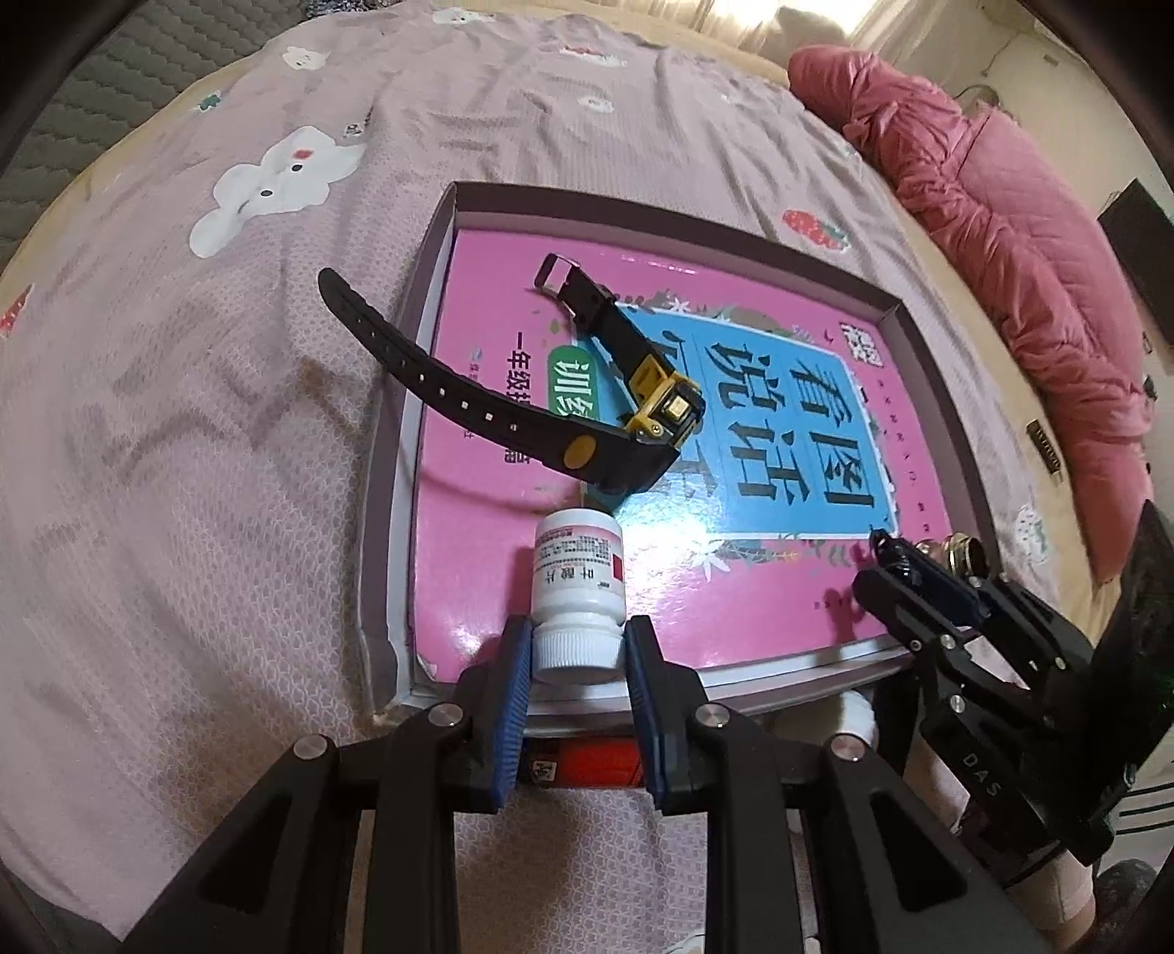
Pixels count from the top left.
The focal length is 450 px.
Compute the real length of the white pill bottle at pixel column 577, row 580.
around 49mm
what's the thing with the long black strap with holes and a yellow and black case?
It's a wristwatch.
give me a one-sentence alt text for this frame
A gripper reaches over a shallow box on a bed, with a small white bottle between its jaws and a watch lying on a pink book.
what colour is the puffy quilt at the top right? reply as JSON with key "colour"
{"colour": "pink"}
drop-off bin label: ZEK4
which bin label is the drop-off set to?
The drop-off bin label is ZEK4.
